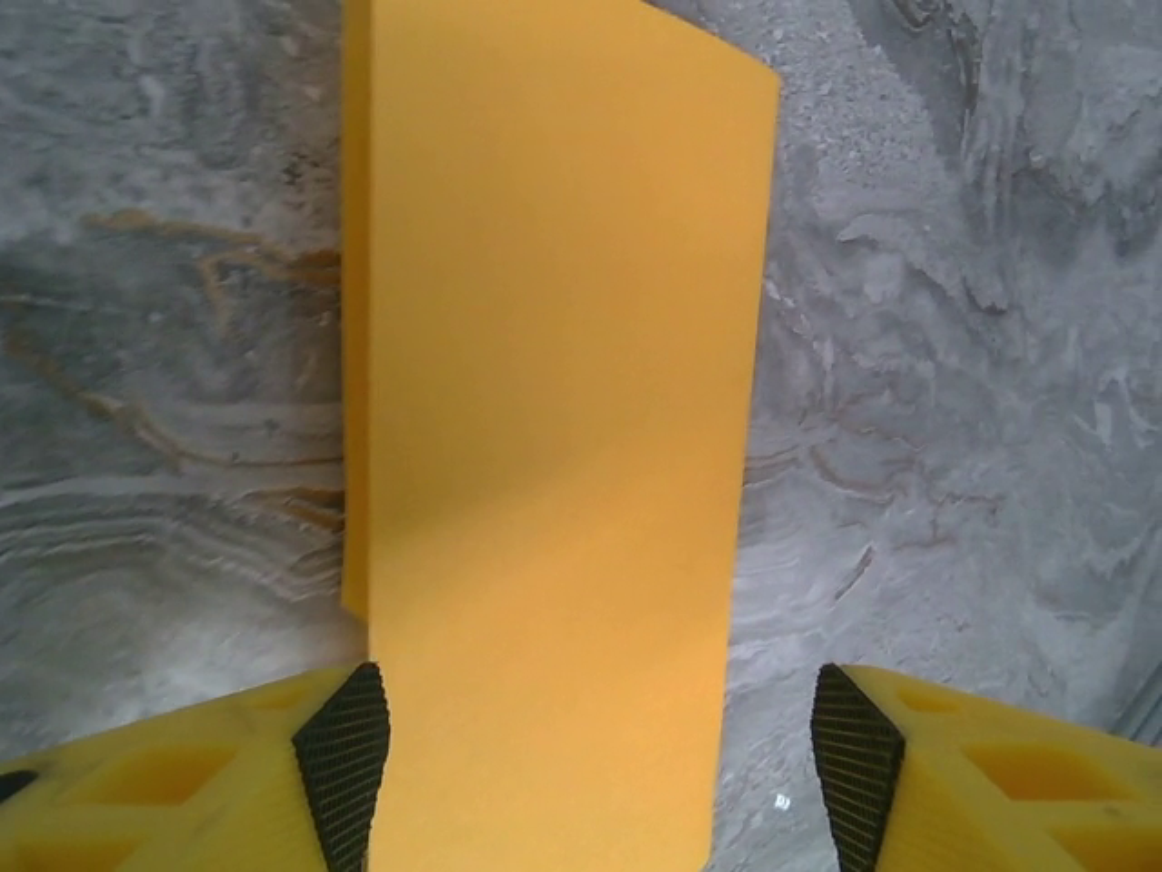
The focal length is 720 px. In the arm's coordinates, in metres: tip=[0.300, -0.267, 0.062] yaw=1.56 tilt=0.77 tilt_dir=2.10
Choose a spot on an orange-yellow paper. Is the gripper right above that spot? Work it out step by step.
Orange-yellow paper: at (558, 189)
Where the gripper would land: (467, 633)
Gap right in the picture ≈ 0.016 m
Gap up in the picture ≈ 0.075 m
Picture right, in the arm's axes = (cos(yaw), sin(yaw)) = (cos(1.56), sin(1.56)) = (0.011, 1.000)
Picture up, in the arm's axes = (-sin(yaw), cos(yaw)) = (-1.000, 0.011)
Move = gap right * picture right + gap up * picture up = 0.016 * (0.011, 1.000) + 0.075 * (-1.000, 0.011) = (-0.075, 0.017) m
Goal = tip + move = (0.300, -0.267) + (-0.075, 0.017) = (0.225, -0.250) m
Length of the move = sqrt((-0.075)^2 + 0.017^2) = 0.077 m
Lined up (within 0.02 m)? 0.077 >= 0.02, so no
